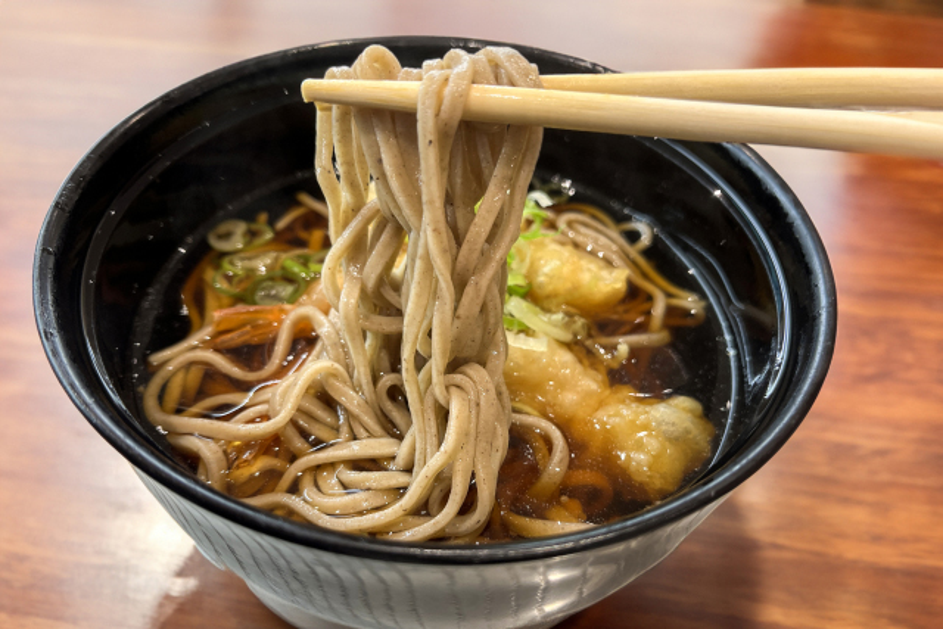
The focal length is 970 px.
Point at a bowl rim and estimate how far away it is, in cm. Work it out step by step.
Pixel: (422, 550)
Opposite edges: (39, 308), (811, 396)
Size in the image = √((811 - 39)² + (396 - 308)²) = 777 px
True size ≈ 16.0 cm
Distance from the camera = focal length · true size / size in the image = 970 · 16.0 / 777 = 20.0 cm
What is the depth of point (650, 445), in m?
0.26
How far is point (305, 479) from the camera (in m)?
0.25
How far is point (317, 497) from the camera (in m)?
0.24
